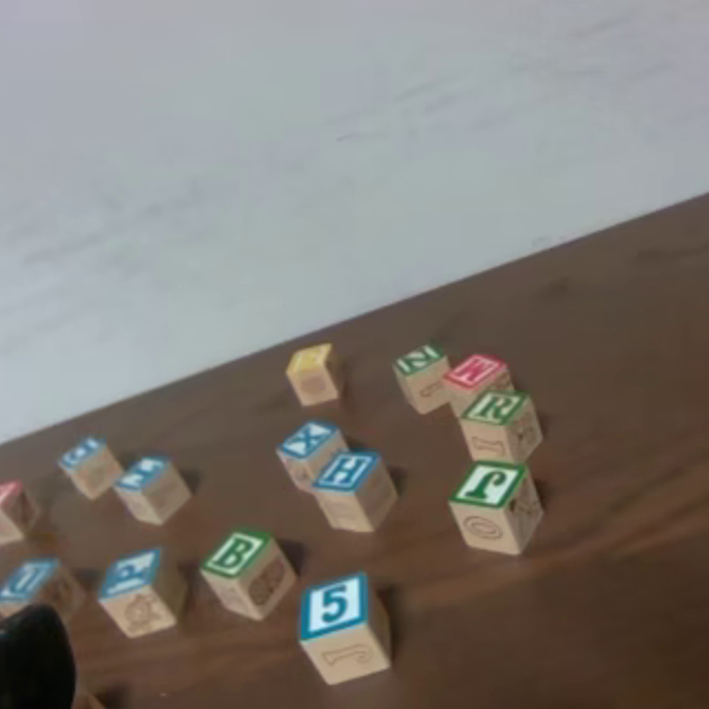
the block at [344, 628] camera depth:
29.1cm
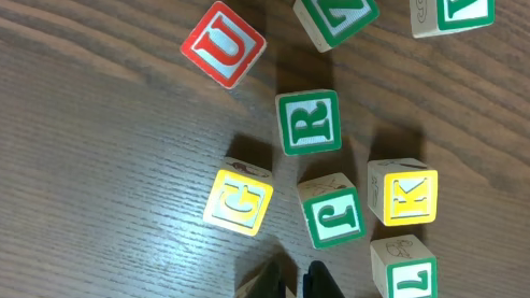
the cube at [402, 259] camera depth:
20.0cm
